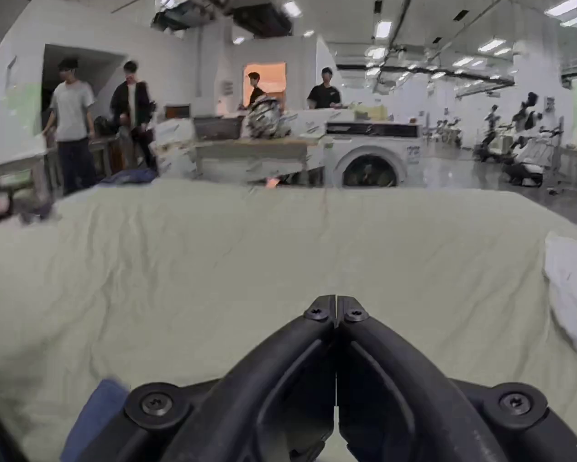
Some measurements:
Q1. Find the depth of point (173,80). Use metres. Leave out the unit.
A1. 5.009

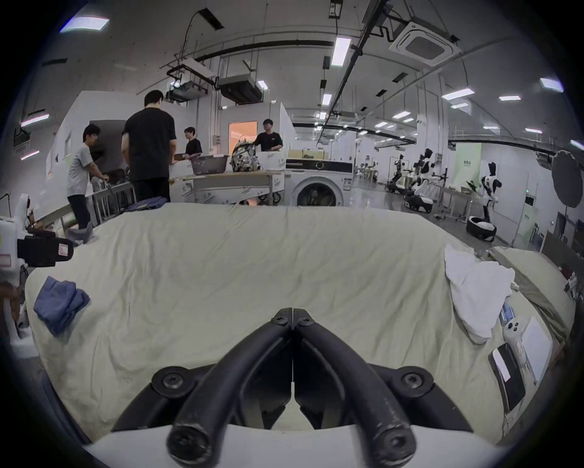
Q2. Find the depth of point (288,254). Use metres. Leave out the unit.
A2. 0.475

